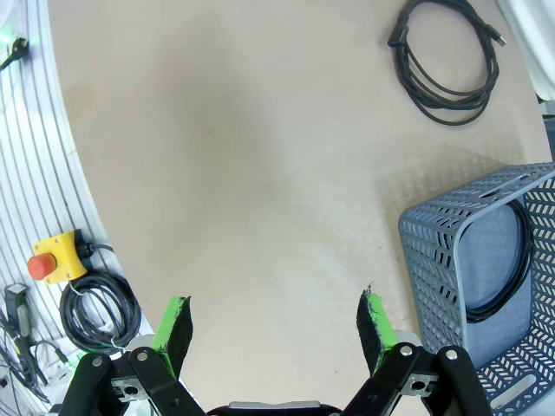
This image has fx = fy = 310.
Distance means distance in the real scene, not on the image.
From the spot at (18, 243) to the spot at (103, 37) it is 16.6in.
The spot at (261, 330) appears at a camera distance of 13.2in.
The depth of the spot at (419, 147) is 12.5in.
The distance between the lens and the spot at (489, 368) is 13.8in.
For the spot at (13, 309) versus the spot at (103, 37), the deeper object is the spot at (13, 309).
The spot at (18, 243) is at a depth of 17.5in.
